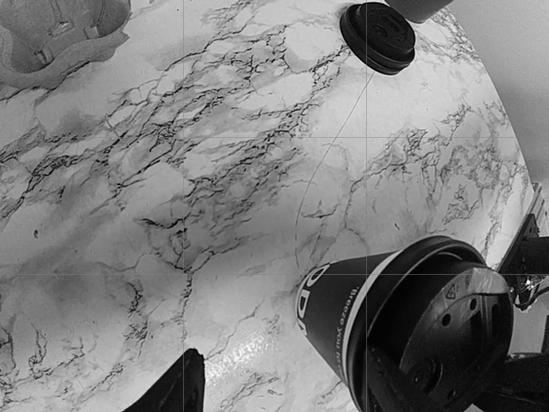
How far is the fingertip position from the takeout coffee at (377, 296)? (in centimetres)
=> 4.1
